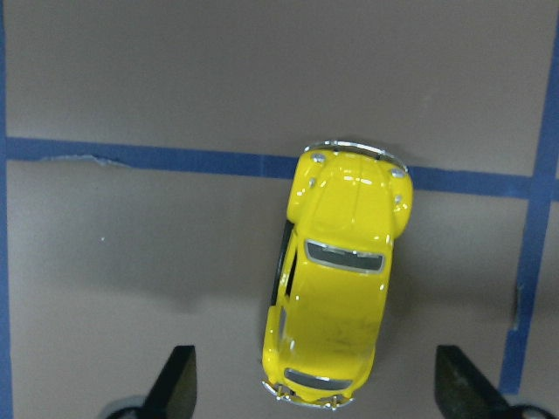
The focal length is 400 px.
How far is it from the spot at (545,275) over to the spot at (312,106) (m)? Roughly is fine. ~0.13 metres.
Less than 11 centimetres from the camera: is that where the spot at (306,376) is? Nope.
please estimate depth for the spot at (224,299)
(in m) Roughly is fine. ~0.19 metres.
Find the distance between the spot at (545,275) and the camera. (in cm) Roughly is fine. ~18 centimetres.
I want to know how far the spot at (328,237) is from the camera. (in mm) ~154 millimetres.
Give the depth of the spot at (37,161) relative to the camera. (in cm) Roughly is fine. ~18 centimetres.
